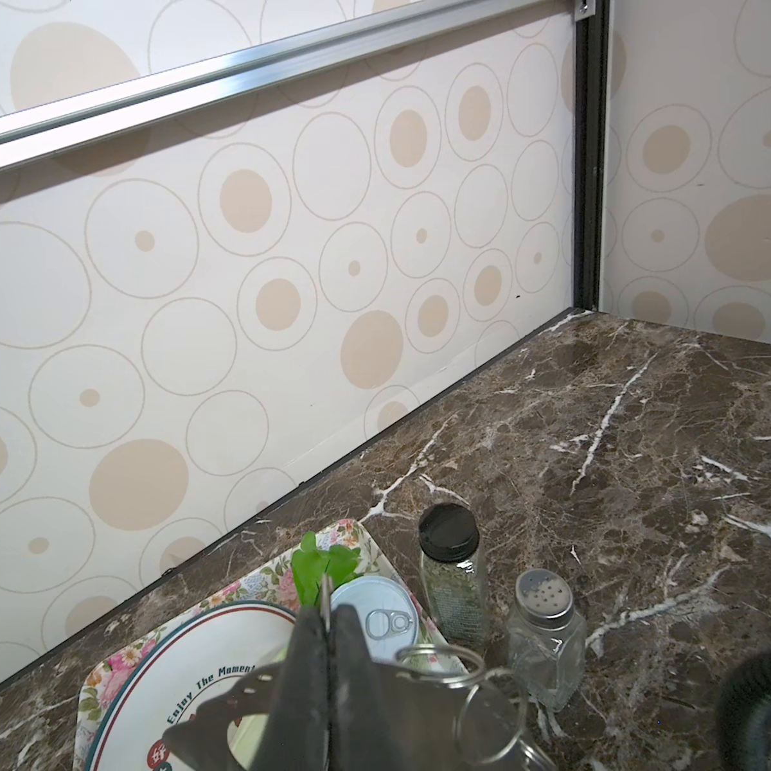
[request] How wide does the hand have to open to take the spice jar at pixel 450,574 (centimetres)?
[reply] Somewhere near 4.0 centimetres.
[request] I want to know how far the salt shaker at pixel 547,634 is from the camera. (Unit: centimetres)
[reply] Depth: 26.4 centimetres.
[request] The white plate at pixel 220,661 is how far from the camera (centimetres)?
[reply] 37.8 centimetres.
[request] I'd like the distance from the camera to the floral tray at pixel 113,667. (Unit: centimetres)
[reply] 40.5 centimetres.
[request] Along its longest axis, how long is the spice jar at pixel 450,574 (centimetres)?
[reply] It's 11.2 centimetres long.
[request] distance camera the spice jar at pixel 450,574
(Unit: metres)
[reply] The depth is 0.308 metres.
